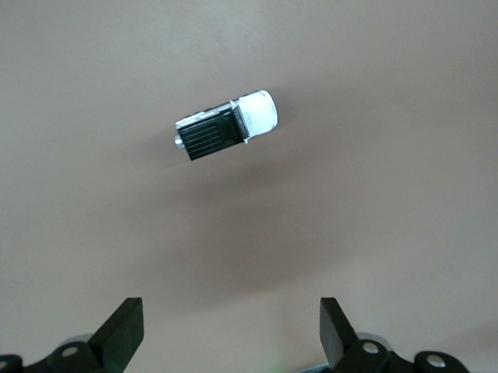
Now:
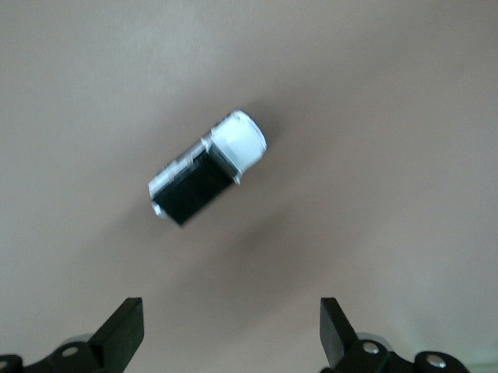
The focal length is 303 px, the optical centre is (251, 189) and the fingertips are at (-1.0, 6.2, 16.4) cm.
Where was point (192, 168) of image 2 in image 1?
[216, 119]
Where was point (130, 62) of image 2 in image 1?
[198, 23]
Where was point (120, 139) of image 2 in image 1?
[168, 79]
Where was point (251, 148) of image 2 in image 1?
[264, 121]
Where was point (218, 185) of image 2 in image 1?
[231, 140]
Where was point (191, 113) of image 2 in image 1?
[229, 79]
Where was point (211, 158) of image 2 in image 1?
[233, 117]
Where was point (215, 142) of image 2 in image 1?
[240, 107]
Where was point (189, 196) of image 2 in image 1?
[206, 140]
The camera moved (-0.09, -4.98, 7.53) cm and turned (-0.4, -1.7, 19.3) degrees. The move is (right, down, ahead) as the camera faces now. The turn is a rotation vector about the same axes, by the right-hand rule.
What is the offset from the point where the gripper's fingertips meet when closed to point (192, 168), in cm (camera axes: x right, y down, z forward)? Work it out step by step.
Same point in image 1: (216, 119)
Lens distortion: small
Without the rotation = (216, 119) rotated by (0.4, 1.7, -19.3) degrees = (203, 131)
Parallax in y = 131 - 168 = -37 px
Pixels from centre = 131 - 189 = -58 px
Depth = (focal length * move down - pixels from centre * move ahead) / parallax = (303 * (-4.98) - (-58) * 7.53) / (-37) = (-1508.94 - (-436.74)) / (-37) = -1072.2 / (-37) = 29.0 cm
Right of the camera = (x - centre x) * depth / focal length = (192 - 251) * 29.0 / 303 = -5.6 cm
Down from the camera = (y - centre y) * depth / focal length = (168 - 189) * 29.0 / 303 = -2.0 cm
From the fingertips = (right, down, depth) - fingertips = (-5.6, -2.0, 29.0) - (-1.0, 6.2, 16.4) = (-4.6, -8.2, 12.6) cm
Would the fingertips close on that exact spot? no
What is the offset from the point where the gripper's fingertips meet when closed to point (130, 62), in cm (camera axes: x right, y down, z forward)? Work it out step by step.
Same point in image 1: (198, 23)
Lens distortion: small
Without the rotation = (198, 23) rotated by (0.4, 1.7, -19.3) degrees = (155, 47)
Parallax in x = 155 - 130 = 25 px
Pixels from centre = 155 - 251 = -96 px
Depth = (focal length * move right - pixels from centre * move ahead) / parallax = (303 * (-0.09) - (-96) * 7.53) / 25 = (-27.27 - (-722.88)) / 25 = 695.61 / 25 = 27.8 cm
Right of the camera ~ -11.2 cm
Down from the camera ~ -11.8 cm
From the fingertips = (right, down, depth) - fingertips = (-11.2, -11.8, 27.8) - (-1.0, 6.2, 16.4) = (-10.2, -18.0, 11.4) cm
Would the fingertips close on that exact spot? no
